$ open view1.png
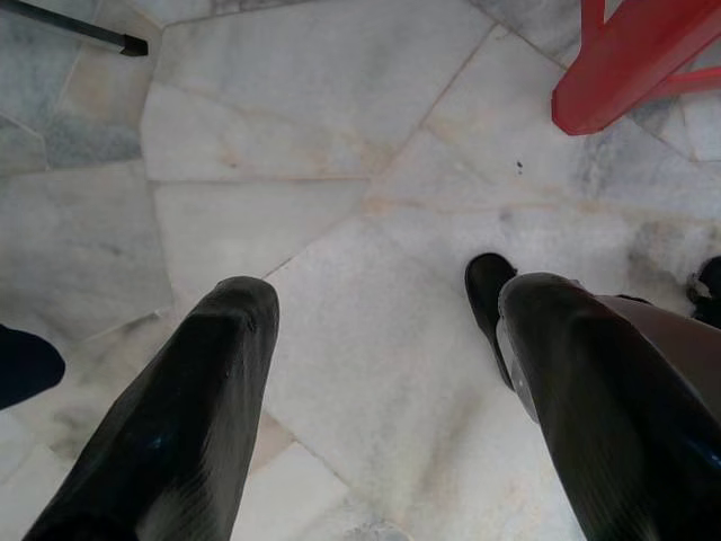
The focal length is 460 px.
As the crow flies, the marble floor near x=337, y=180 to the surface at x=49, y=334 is 529 millimetres.
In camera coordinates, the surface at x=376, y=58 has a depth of 634 millimetres.
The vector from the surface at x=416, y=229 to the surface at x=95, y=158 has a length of 507 millimetres.
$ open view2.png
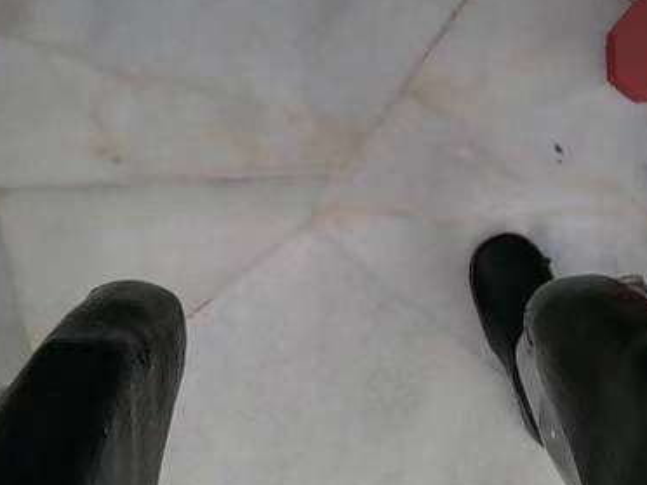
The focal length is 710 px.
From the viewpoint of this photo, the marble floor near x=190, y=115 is 663 millimetres away.
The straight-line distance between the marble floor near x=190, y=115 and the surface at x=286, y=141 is 94 millimetres.
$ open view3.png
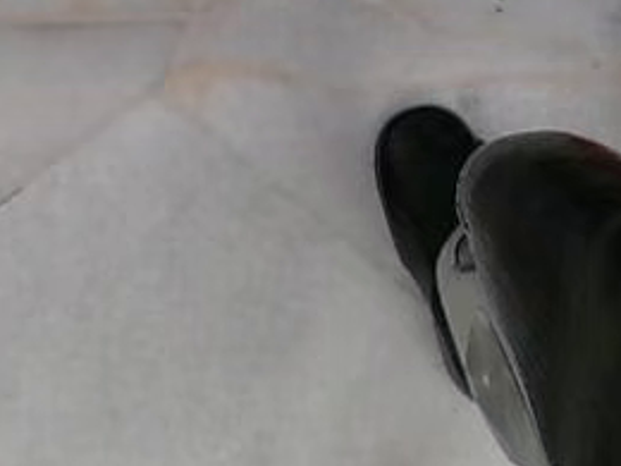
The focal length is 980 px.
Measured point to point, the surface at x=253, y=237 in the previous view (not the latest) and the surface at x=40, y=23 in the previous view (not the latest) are 293 millimetres apart.
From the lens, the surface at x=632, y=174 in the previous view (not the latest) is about 614 millimetres away.
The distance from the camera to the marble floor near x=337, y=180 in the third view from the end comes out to 648 millimetres.
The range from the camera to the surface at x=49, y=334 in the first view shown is 733 millimetres.
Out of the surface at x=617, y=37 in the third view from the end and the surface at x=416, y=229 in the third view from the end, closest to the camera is the surface at x=617, y=37 in the third view from the end.
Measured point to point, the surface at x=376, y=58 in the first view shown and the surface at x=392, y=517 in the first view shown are 646 millimetres apart.
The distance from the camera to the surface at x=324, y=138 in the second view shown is 646 millimetres.
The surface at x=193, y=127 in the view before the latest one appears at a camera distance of 663 millimetres.
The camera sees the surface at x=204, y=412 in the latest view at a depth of 666 millimetres.
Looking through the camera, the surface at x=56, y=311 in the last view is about 659 millimetres away.
